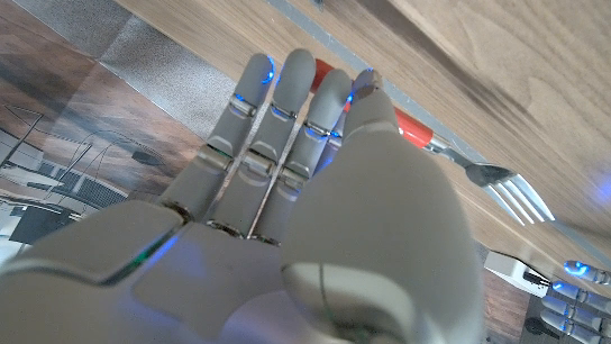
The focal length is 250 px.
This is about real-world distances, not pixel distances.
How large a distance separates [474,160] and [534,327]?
1863 millimetres

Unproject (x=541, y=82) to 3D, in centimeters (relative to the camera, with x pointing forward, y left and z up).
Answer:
(16.1, -15.5, 5.4)

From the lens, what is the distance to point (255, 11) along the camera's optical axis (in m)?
0.248

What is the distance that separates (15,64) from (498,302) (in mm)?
1189

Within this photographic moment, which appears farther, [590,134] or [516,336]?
[516,336]

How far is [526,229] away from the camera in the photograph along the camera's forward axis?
0.401m

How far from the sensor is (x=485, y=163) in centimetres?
28.0

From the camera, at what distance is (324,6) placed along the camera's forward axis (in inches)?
7.76

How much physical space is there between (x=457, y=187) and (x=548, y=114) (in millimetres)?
217

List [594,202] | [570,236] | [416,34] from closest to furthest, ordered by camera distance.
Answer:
[416,34]
[594,202]
[570,236]

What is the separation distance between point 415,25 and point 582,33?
0.085 meters

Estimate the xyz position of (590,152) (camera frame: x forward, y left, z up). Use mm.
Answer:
(192, -223, 14)

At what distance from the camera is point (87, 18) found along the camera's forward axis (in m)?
0.410

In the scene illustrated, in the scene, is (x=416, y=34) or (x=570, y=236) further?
(x=570, y=236)

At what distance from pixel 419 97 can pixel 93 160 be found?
1.610 feet

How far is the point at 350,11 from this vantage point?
189 mm

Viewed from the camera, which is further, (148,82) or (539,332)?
(539,332)

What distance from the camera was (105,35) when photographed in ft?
1.351

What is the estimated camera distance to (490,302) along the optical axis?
726 mm

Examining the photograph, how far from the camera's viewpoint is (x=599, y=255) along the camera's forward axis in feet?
1.147

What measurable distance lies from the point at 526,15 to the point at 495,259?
2.241 feet

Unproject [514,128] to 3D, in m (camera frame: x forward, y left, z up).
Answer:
(0.211, -0.179, 0.034)

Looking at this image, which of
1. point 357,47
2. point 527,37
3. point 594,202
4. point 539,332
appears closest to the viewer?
point 527,37
